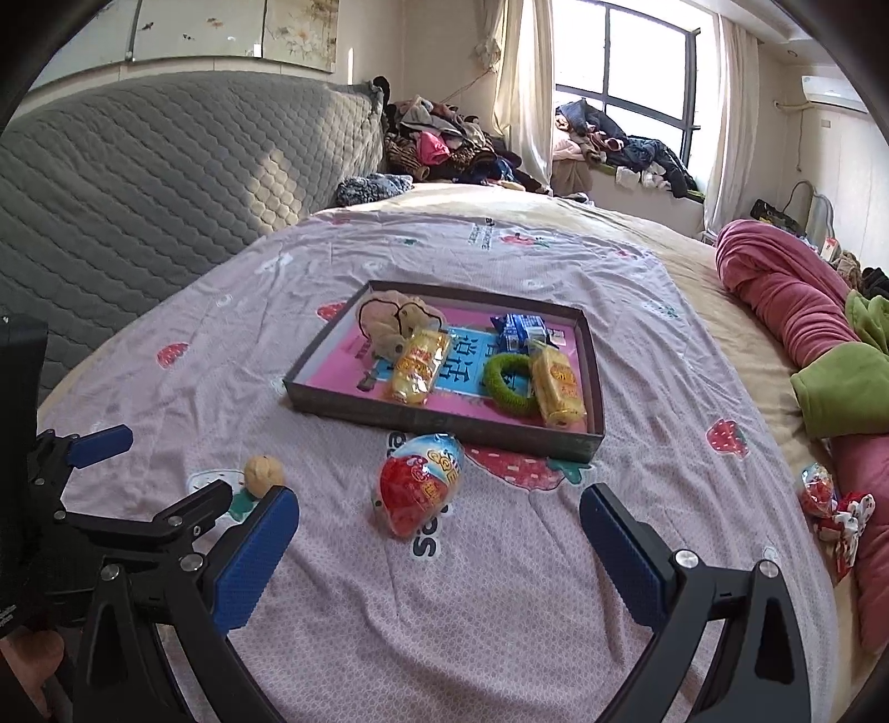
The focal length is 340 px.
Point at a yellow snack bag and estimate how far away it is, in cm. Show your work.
Position in the image: (415, 375)
Edge pixels: (401, 357), (438, 374)
Size in pixels = sqrt((438 - 401)^2 + (374 - 357)^2) = 41 px
Actual size: about 3.9 cm
Depth = focal length * actual size / size in pixels = 340 * 3.9 / 41 = 32.3 cm
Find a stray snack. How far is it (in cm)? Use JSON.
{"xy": [421, 475], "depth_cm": 21.4}
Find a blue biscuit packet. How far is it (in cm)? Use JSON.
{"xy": [517, 330], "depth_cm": 38.6}
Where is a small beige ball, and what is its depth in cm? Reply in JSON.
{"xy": [264, 470], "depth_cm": 23.4}
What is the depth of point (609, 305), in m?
0.48
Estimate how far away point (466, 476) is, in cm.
27.0
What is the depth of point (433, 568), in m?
0.20
